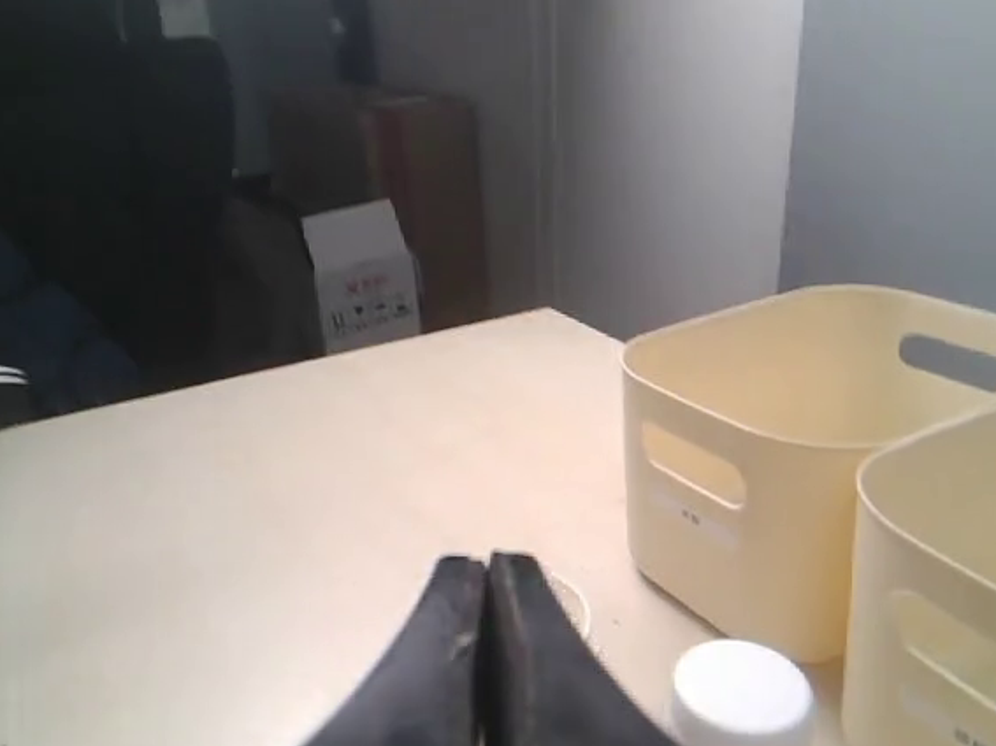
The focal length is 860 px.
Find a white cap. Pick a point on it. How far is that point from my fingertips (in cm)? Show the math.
Where the fingertips would meet: pixel (489, 614), depth ~ 12.0 cm
White cap: pixel (743, 702), depth ~ 24.5 cm
Forward = object depth - fingertip depth = 24.5 - 12.0 = 12.5 cm
Right of the fingertips ~ 7.1 cm
Down from the fingertips ~ 5.7 cm
Straight-line distance = sqrt(forward**2 + right**2 + down**2) = sqrt(12.5**2 + 7.1**2 + 5.7**2) = 15.5 cm
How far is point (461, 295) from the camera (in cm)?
199.2
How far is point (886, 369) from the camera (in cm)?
62.6
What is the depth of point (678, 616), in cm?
51.5
